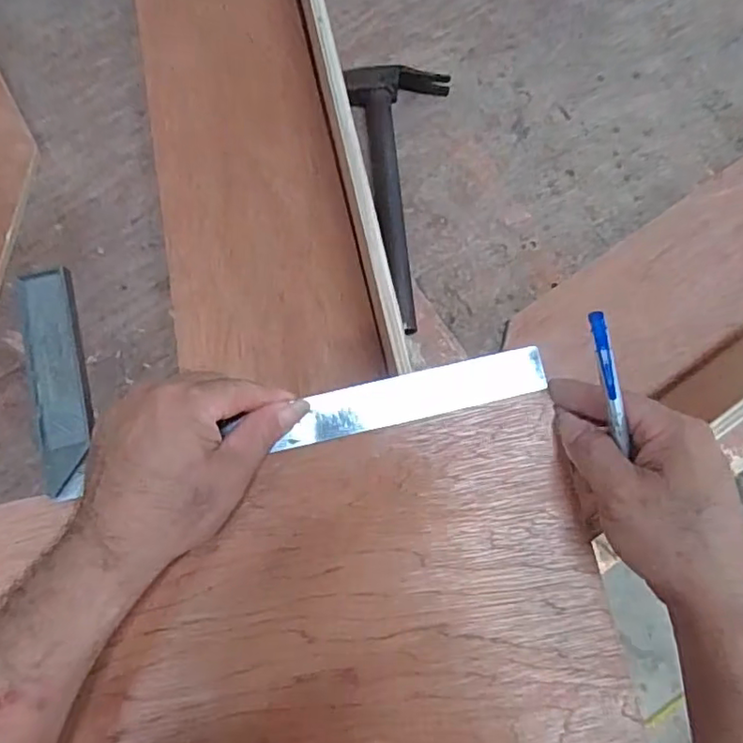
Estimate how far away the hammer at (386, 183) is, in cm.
62.4
